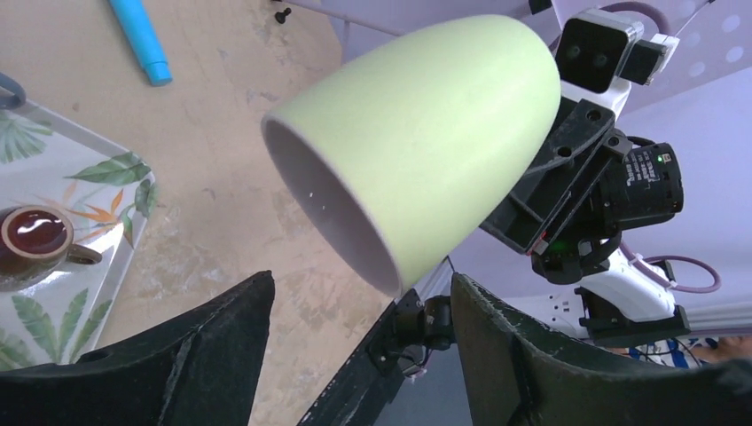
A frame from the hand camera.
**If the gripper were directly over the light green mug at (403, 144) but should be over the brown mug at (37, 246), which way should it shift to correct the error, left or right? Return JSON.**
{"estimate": "left"}

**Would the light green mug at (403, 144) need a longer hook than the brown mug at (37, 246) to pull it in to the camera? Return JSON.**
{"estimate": "no"}

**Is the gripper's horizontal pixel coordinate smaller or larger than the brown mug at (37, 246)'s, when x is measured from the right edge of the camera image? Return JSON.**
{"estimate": "smaller"}

